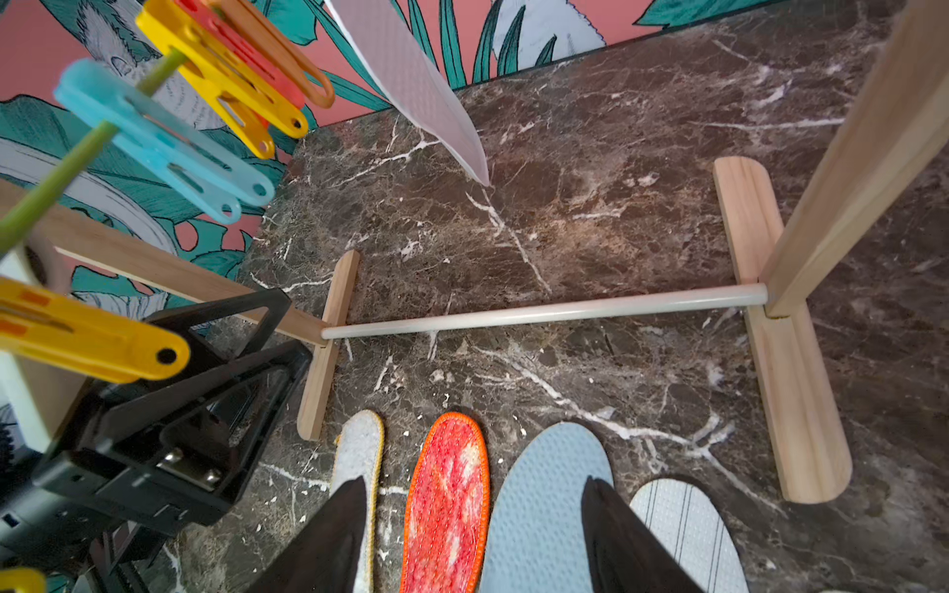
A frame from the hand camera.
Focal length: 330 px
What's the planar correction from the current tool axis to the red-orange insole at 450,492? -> left 1.8 cm; down 16.5 cm
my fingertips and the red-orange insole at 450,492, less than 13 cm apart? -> no
